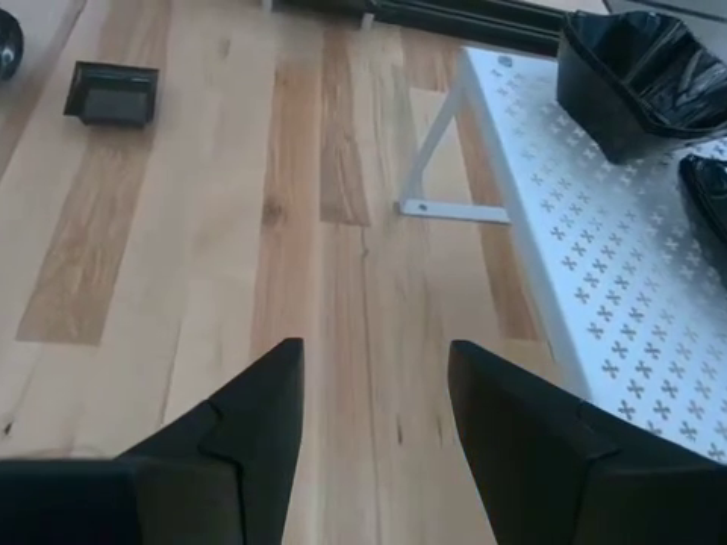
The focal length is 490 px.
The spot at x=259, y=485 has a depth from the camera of 0.07 m.
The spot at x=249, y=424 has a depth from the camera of 0.07 m.
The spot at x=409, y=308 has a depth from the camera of 0.35 m.
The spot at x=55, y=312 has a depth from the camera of 0.28 m.
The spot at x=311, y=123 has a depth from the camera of 0.43 m.
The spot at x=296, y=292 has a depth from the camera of 0.33 m.
